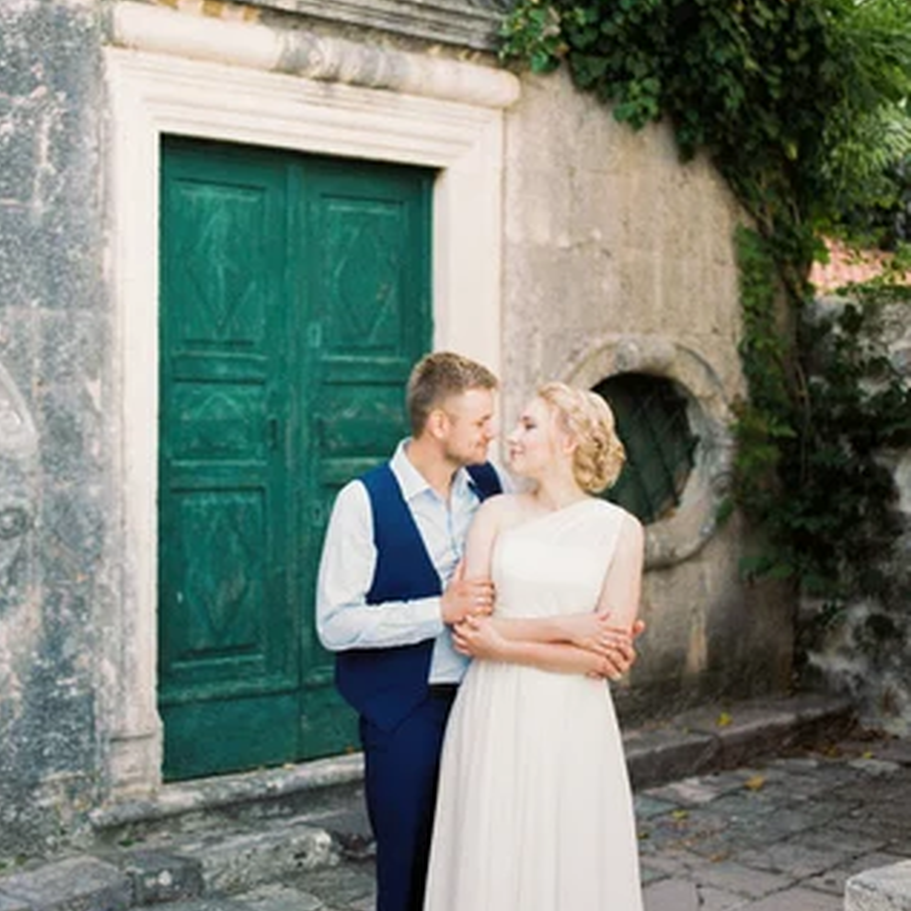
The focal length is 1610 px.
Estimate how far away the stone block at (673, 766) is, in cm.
672.7
